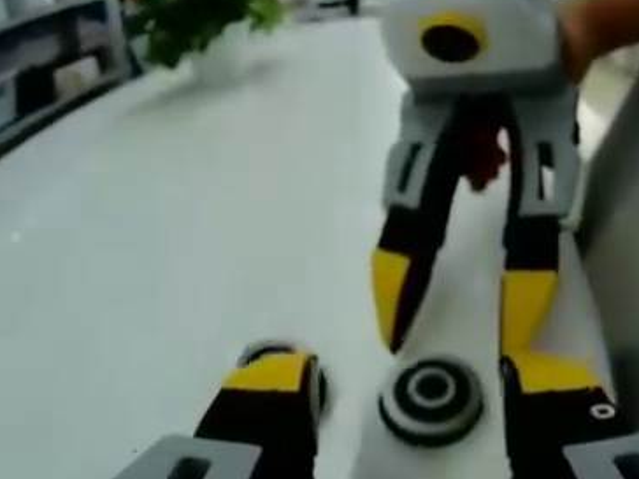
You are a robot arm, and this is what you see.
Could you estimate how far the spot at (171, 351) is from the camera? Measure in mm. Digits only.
206
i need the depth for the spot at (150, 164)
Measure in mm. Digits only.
446
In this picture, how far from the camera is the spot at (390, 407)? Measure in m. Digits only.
0.141
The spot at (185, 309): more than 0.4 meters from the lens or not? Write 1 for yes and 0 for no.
0
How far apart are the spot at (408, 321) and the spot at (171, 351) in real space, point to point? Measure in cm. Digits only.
13.9
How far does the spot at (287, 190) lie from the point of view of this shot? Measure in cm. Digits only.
33.2
